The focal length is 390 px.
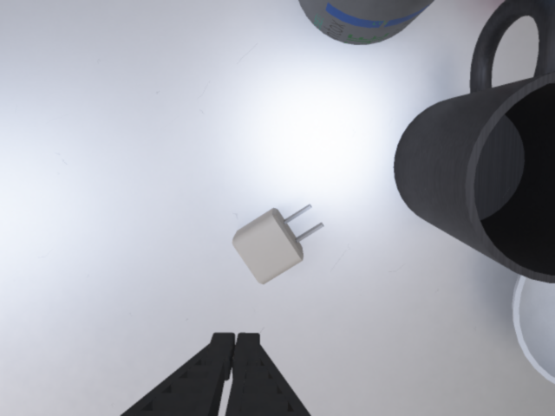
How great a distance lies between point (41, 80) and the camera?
22.5cm

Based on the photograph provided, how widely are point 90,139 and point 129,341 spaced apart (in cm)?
12.9

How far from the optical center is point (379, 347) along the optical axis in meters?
0.249

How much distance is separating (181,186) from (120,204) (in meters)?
0.039

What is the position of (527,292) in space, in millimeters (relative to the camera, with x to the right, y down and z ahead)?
(149, 50, 233)

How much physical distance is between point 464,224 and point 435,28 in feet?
0.415

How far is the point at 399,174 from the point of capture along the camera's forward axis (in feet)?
0.718

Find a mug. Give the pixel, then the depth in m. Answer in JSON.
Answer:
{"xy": [505, 159], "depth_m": 0.223}

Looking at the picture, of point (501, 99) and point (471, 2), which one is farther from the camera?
point (471, 2)

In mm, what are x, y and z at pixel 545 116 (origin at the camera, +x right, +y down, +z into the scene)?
(130, -44, 190)

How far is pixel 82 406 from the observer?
26.0cm

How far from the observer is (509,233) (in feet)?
0.650

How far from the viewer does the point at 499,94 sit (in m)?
0.143

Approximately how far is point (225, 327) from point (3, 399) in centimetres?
15.8

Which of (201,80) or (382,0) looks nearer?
(382,0)

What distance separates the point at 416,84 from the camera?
0.725ft

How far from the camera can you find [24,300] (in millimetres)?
248

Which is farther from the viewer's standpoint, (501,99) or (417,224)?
(417,224)

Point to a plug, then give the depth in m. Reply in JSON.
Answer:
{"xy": [270, 244], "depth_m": 0.211}
